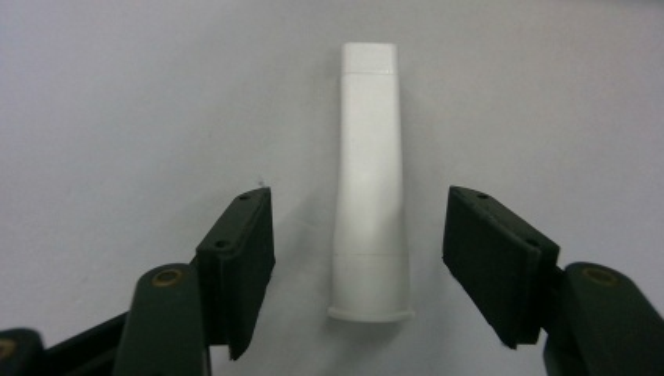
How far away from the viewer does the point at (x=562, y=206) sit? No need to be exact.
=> 13 centimeters
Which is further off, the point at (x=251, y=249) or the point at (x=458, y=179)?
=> The point at (x=458, y=179)
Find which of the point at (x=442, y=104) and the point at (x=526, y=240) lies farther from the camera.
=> The point at (x=442, y=104)
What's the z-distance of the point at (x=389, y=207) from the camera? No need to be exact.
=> 10 centimeters
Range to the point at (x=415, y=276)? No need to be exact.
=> 12 centimeters
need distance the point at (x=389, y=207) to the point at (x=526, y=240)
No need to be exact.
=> 4 centimeters
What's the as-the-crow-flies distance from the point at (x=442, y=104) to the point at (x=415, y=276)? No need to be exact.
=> 7 centimeters
